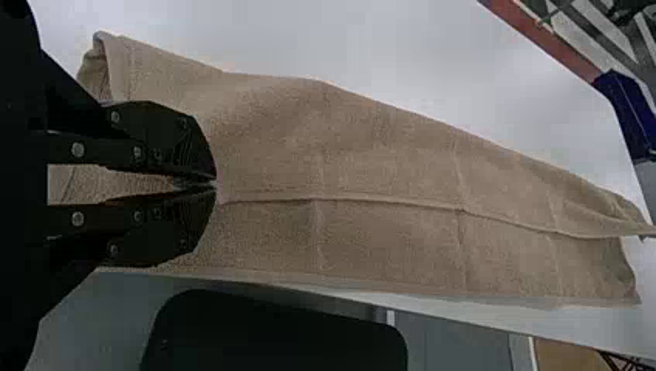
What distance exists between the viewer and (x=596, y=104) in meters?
0.786

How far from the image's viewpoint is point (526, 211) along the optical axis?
470 mm

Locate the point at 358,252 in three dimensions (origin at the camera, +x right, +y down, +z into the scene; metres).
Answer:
(0.028, 0.065, 0.317)

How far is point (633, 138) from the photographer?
1917 mm

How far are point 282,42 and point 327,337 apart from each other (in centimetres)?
64.9

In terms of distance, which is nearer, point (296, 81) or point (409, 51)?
point (296, 81)

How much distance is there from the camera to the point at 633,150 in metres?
1.936

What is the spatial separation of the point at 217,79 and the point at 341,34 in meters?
0.187

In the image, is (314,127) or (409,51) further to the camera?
(409,51)

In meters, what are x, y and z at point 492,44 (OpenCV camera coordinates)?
(0.306, -0.261, 0.619)

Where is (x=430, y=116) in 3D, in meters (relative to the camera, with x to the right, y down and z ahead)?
(0.137, -0.090, 0.446)

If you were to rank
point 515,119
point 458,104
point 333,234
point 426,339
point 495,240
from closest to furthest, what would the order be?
point 333,234 < point 495,240 < point 458,104 < point 515,119 < point 426,339

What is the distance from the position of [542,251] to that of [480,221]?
12.6cm

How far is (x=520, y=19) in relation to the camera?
303.8cm

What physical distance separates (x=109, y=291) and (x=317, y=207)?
2.731 feet

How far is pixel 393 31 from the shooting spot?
47.1 centimetres

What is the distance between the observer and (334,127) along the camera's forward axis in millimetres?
341

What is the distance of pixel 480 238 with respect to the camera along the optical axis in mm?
409

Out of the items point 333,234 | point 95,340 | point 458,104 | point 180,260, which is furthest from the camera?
point 95,340

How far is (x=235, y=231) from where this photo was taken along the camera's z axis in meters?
0.266

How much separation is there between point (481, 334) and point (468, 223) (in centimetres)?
138.3

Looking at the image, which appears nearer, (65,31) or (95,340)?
(65,31)

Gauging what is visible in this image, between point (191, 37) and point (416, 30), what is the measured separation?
0.341 meters
